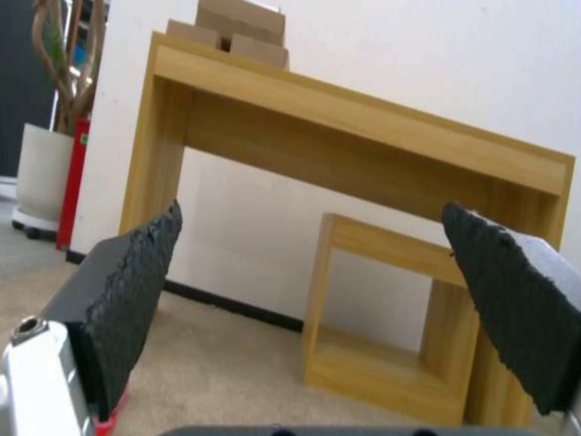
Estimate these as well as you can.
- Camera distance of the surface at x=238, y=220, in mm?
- Approximately 1676 mm.
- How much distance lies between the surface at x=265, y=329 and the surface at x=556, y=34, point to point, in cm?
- Approximately 188.9 cm.
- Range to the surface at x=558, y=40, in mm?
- Approximately 1657 mm.
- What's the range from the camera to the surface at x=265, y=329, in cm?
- Approximately 155.8 cm.
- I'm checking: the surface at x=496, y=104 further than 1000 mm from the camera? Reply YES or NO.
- YES.
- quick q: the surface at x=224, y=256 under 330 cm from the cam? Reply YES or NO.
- YES.
